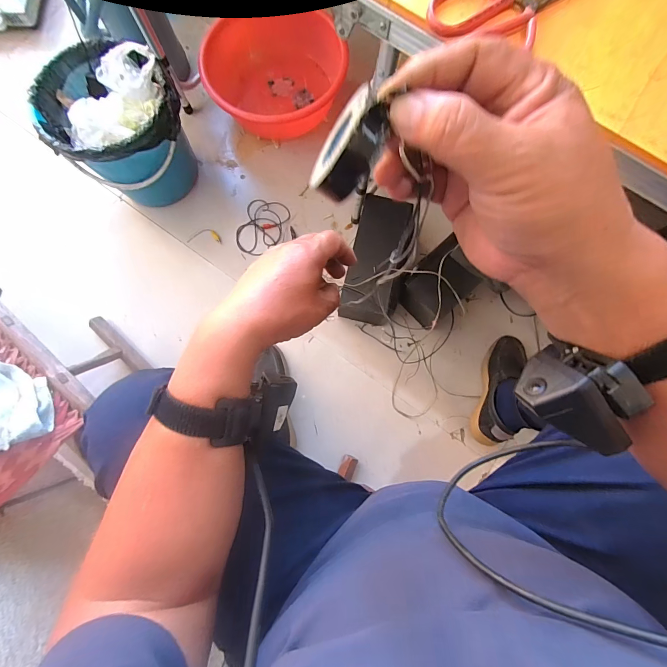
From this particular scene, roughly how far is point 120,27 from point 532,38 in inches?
36.77

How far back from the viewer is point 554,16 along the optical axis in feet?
1.126

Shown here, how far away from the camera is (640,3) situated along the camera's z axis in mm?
353

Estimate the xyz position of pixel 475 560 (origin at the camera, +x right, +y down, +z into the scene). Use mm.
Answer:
(91, 146, 209)

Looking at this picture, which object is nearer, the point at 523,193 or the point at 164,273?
the point at 523,193

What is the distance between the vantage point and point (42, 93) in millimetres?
643

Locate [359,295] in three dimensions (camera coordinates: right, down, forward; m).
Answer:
(0.058, -0.085, 0.730)

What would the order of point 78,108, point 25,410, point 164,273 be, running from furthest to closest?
point 164,273 > point 78,108 > point 25,410

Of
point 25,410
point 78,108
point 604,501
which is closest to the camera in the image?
point 604,501

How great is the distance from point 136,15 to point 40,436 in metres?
0.823

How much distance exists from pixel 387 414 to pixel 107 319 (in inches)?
28.92

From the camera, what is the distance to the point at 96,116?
0.656 m

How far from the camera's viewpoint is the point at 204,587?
8.88 inches

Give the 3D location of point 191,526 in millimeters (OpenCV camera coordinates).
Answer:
(-99, 134, 226)

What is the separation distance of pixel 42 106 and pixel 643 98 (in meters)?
0.965

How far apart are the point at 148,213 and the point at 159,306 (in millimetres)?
241

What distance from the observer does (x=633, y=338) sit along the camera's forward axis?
16.4cm

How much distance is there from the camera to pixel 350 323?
32.62 inches

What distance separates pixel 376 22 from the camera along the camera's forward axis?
0.374 metres

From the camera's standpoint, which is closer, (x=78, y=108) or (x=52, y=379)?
(x=52, y=379)

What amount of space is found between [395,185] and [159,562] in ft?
0.906

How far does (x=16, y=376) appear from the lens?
507mm

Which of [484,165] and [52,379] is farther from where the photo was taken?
[52,379]
